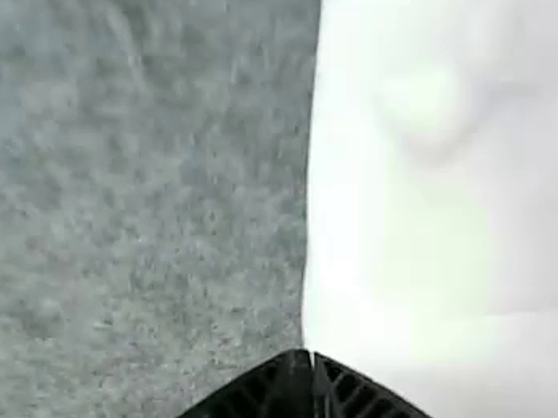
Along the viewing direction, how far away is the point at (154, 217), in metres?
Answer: 0.177m
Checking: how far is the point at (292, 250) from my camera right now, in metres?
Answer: 0.178m
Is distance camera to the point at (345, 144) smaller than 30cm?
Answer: yes
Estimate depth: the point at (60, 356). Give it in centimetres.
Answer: 19.0cm
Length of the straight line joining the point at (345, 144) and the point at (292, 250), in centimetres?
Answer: 2.9cm
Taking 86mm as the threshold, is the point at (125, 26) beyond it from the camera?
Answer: yes
